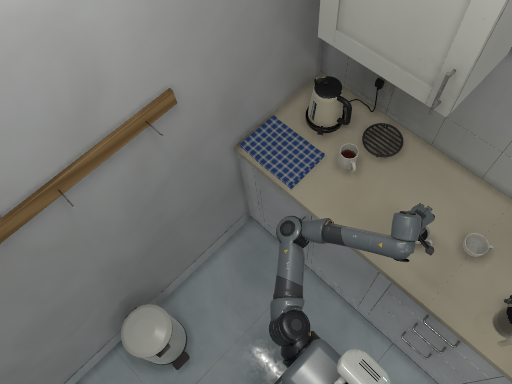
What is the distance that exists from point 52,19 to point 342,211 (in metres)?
1.266

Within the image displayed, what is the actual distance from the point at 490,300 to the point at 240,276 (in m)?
1.353

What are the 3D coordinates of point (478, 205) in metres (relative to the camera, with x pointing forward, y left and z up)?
(1.804, -0.915, -0.056)

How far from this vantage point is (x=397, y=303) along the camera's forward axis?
188.5 centimetres

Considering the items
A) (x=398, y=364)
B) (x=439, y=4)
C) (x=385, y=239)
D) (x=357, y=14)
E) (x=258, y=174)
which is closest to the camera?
(x=439, y=4)

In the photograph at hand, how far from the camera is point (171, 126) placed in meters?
1.586

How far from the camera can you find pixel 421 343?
2011 millimetres

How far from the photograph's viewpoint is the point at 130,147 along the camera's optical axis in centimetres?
149.3

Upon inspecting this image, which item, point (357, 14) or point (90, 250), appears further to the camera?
point (90, 250)

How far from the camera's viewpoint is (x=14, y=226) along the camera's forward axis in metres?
1.304

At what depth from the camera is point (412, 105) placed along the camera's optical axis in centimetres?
186.4

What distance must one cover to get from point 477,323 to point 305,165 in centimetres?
90.6

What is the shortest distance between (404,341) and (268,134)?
1154 millimetres

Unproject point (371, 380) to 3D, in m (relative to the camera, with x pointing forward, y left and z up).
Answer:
(0.946, -0.249, -0.407)

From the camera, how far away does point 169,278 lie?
243.8cm

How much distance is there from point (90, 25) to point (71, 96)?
201 millimetres

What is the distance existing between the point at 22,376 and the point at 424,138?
2067mm

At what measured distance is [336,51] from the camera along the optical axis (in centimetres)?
199.1

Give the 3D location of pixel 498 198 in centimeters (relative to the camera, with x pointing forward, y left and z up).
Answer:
(181.1, -100.2, -2.7)

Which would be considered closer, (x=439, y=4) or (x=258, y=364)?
(x=439, y=4)

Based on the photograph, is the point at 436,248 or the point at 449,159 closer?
the point at 436,248

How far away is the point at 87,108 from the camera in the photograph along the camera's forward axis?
4.096 feet

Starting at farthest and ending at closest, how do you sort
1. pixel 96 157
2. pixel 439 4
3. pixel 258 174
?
pixel 258 174
pixel 96 157
pixel 439 4
